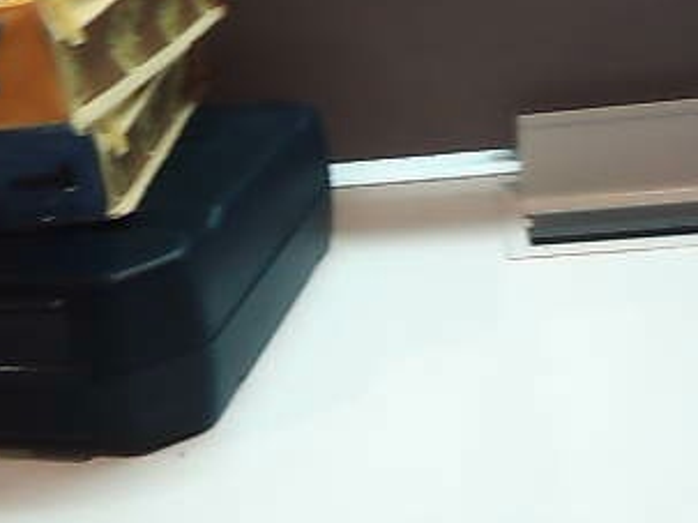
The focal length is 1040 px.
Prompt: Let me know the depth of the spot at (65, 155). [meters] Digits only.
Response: 0.463

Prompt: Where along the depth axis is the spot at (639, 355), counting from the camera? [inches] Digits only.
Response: 19.5

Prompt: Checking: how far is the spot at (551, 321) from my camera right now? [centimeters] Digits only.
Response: 53.9

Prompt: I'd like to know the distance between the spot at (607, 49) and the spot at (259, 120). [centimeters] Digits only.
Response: 24.5

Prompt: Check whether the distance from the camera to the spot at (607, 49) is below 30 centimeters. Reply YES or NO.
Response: NO

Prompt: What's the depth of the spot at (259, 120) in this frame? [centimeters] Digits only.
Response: 61.7

